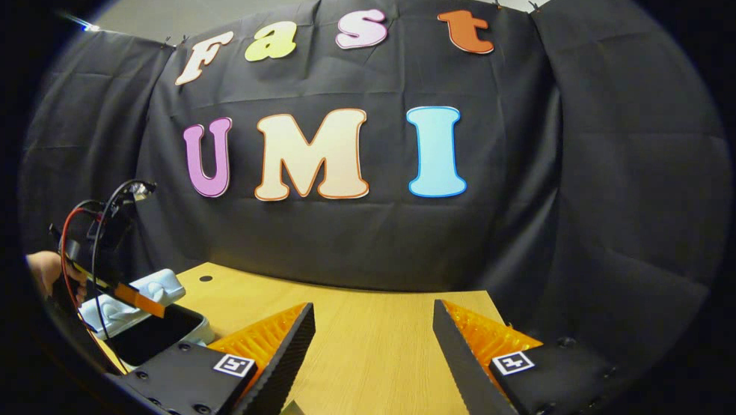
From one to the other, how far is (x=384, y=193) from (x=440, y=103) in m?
0.380

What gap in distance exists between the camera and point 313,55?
2.271ft

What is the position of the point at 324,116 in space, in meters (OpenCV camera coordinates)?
(-0.141, -0.331, 0.711)

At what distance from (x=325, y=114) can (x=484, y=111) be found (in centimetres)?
51.9

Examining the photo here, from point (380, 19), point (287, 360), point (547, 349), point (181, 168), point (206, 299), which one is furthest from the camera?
point (181, 168)

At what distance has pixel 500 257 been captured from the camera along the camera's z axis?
0.747 m

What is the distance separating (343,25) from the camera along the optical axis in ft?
2.196

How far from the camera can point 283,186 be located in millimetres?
731

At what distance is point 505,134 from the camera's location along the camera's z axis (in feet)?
2.114

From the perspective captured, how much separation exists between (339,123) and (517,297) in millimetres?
996

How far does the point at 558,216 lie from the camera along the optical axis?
2.219ft

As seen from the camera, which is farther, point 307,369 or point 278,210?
point 278,210

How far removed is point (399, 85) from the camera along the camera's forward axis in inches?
26.90

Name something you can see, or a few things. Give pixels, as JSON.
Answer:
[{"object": "lid", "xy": [156, 289]}]

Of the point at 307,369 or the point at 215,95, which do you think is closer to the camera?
the point at 307,369

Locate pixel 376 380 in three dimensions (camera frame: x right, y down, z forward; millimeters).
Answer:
(13, 402, 368)

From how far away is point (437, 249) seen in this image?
0.720 meters

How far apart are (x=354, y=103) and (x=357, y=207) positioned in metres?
0.384
